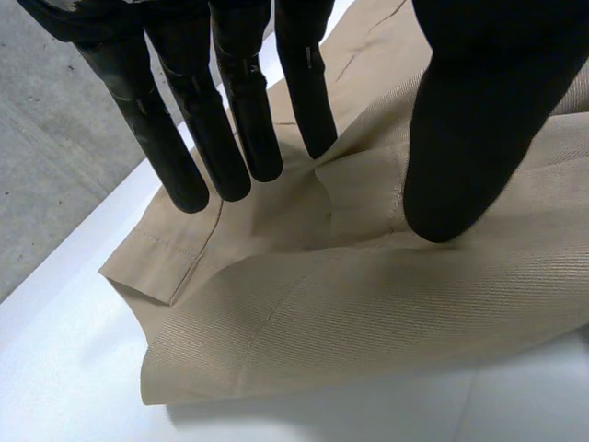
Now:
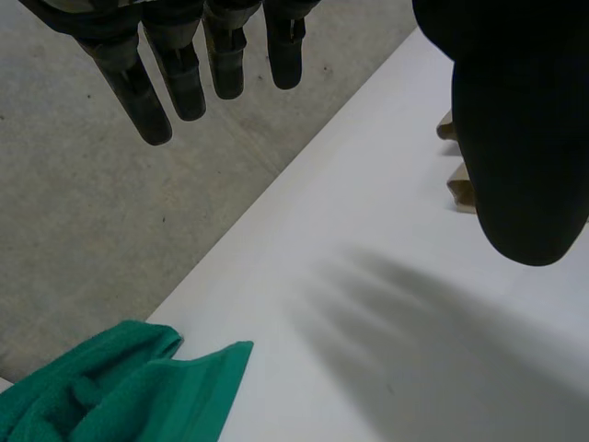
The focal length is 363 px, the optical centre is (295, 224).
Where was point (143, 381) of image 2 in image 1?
out of view
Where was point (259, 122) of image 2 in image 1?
[72, 127]
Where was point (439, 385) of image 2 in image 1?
out of view
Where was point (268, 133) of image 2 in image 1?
[87, 142]
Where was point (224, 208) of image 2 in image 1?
[19, 245]
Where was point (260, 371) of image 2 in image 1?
out of view
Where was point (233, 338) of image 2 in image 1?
out of view
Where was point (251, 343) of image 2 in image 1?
out of view
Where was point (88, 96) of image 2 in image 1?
out of view
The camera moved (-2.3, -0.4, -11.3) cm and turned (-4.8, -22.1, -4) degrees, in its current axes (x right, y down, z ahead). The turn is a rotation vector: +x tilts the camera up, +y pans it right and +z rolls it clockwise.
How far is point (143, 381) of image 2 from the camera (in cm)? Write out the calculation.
Same point in image 1: out of view, so can't triangulate
Estimated depth ≈ 36.0 cm
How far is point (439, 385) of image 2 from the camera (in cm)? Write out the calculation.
Same point in image 1: out of view, so can't triangulate
Estimated depth ≈ 18.9 cm
